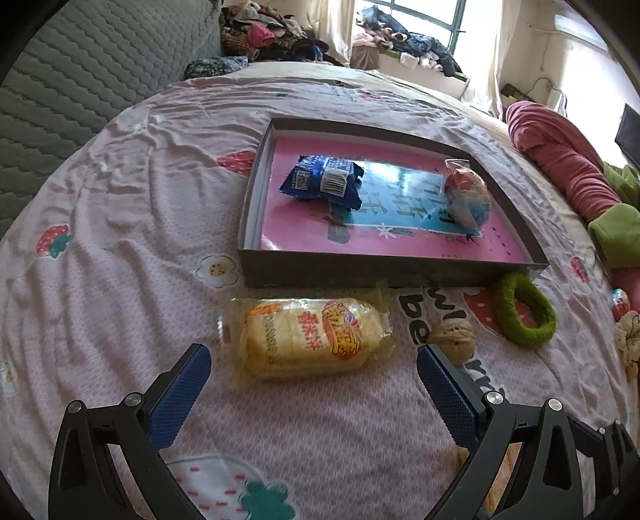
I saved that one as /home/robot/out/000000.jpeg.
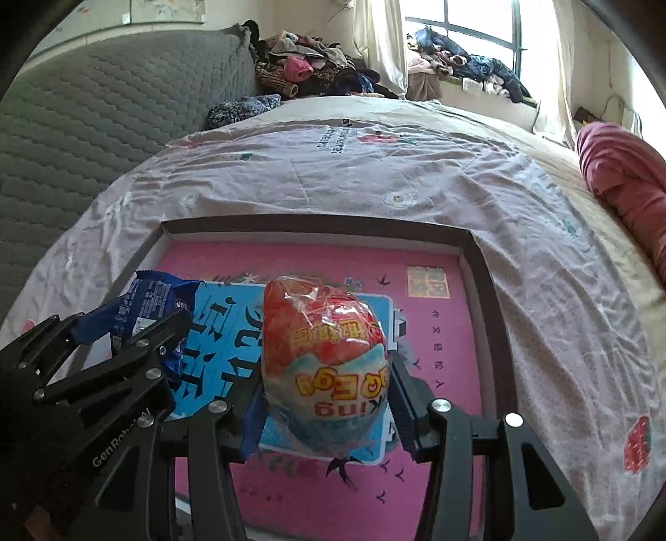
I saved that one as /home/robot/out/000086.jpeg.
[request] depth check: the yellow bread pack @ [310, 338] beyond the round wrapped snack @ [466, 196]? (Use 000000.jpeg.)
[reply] nope
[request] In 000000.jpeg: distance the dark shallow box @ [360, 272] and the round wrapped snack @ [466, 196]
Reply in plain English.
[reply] Around 14.2 cm, point to point.
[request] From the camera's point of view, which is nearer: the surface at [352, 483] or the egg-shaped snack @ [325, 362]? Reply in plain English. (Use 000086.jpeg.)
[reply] The egg-shaped snack @ [325, 362] is closer to the camera.
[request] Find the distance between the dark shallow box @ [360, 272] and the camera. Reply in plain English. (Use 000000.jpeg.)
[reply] It's about 16.1 cm away.
